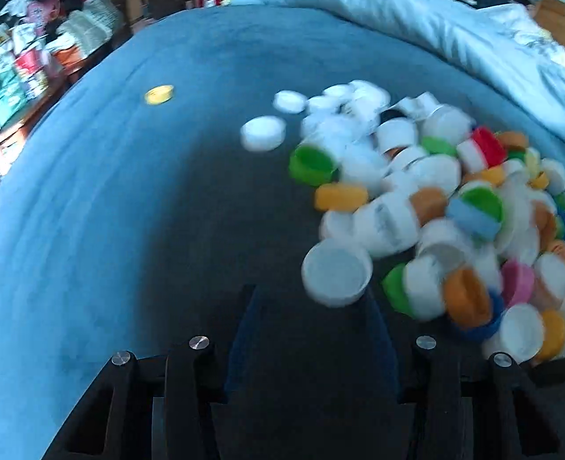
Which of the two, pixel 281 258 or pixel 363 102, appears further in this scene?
pixel 363 102

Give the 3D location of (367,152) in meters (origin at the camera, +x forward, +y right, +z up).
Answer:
(0.165, 0.055, 0.051)

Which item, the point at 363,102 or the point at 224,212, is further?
the point at 363,102

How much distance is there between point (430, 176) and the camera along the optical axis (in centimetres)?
13.7

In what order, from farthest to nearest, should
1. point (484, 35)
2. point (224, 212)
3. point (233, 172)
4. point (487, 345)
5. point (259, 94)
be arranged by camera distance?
point (484, 35) > point (259, 94) > point (233, 172) > point (224, 212) > point (487, 345)

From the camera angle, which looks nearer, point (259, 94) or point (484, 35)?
point (259, 94)

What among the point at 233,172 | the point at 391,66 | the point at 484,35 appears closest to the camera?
the point at 233,172

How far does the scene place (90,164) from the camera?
187 millimetres

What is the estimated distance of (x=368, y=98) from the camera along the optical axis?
191mm

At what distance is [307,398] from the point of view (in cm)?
9.4

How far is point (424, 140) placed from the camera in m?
0.162

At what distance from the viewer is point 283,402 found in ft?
0.307

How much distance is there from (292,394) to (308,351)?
0.020 m

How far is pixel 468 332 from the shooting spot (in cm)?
9.0

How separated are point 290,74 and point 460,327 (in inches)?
12.28

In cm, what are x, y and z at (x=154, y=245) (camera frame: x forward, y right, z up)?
(14.0, -7.2, -0.9)

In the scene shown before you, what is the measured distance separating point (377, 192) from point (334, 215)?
0.032 meters

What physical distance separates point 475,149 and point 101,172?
0.275m

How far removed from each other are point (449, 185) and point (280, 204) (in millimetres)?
99

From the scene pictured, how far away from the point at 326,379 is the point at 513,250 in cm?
11.9

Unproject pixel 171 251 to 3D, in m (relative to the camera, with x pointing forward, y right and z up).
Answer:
(0.139, -0.060, -0.012)

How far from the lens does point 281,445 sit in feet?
0.269

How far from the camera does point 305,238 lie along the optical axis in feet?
0.470
